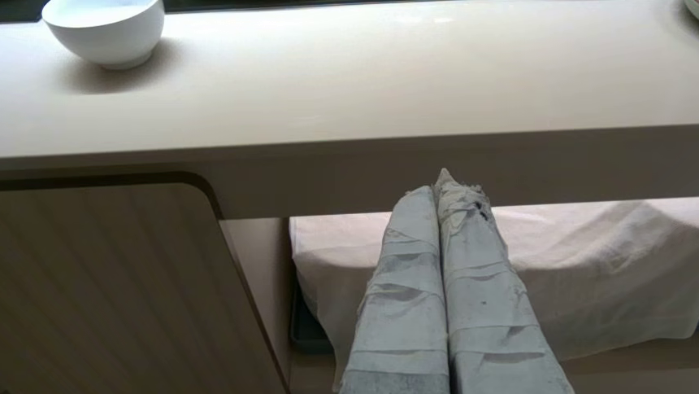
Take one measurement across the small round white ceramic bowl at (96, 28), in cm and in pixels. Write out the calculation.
Actual span ≈ 10.0 cm
Opposite edges: (55, 35), (163, 17)
Span in the image = √((163 − 55)² + (35 − 17)²) = 109 px
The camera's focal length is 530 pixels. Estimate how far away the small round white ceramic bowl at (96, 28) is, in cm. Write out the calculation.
Distance = focal length × actual span ÷ span in the image = 530 × 10.0 ÷ 109 = 48.6 cm
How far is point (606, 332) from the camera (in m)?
0.83
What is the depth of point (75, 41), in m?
0.49
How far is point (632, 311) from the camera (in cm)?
80.6
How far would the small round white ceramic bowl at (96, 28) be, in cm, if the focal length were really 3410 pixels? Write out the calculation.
Distance = focal length × actual span ÷ span in the image = 3410 × 10.0 ÷ 109 = 312.8 cm
